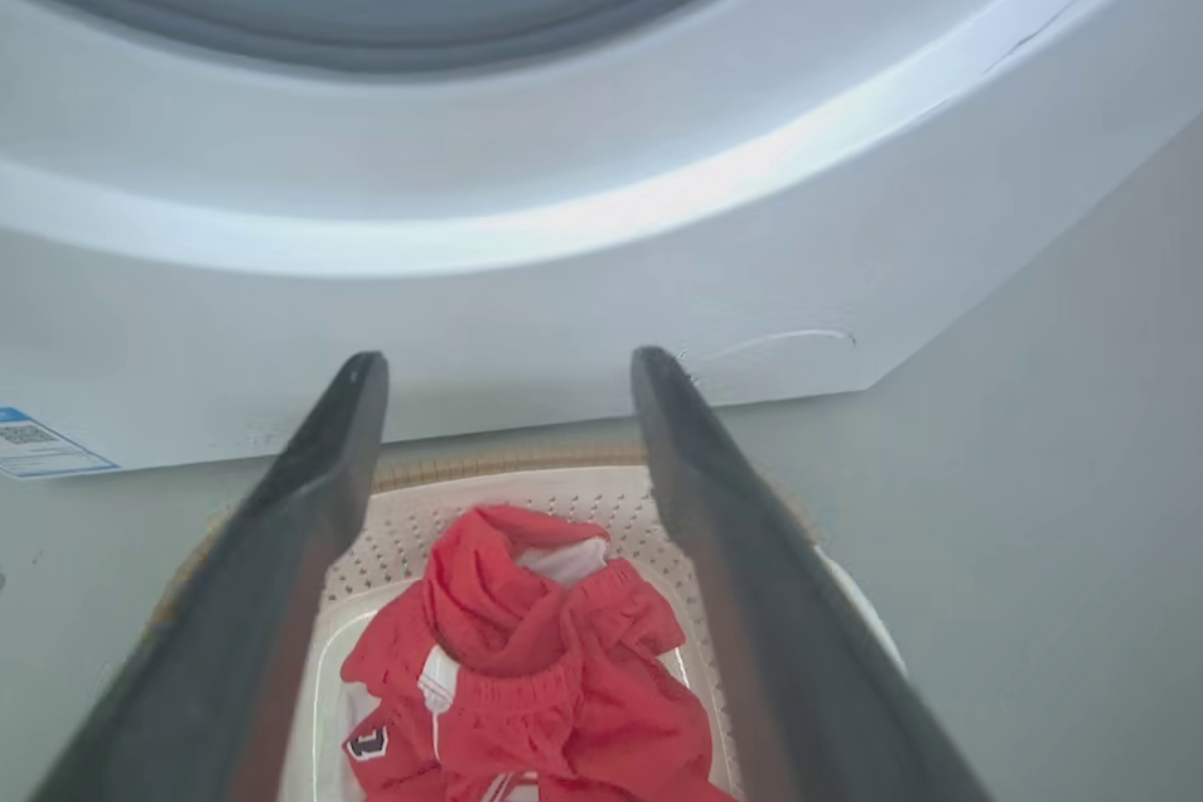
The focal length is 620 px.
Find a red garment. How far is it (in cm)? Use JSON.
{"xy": [537, 709], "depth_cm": 26.1}
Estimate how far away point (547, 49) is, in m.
0.191
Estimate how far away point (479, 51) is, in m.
0.189
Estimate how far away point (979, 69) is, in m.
0.197
